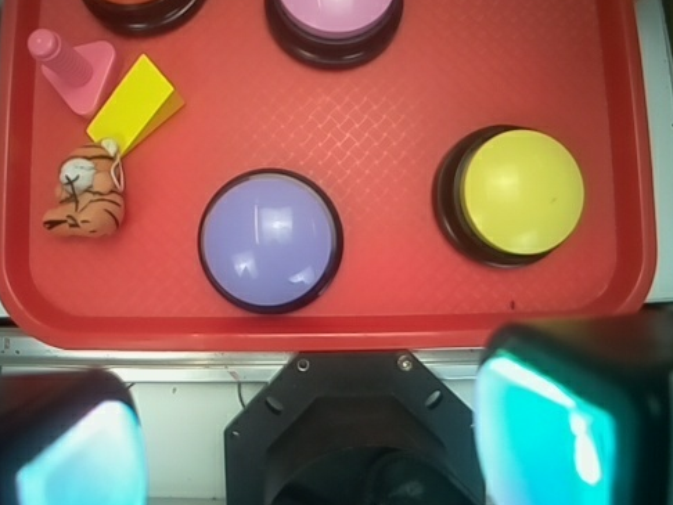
| depth to the point at (231, 56) | 0.28 m |
| the point at (413, 233) depth from viewpoint | 0.29 m |
| sensor-to-point at (417, 8) distance | 0.29 m |
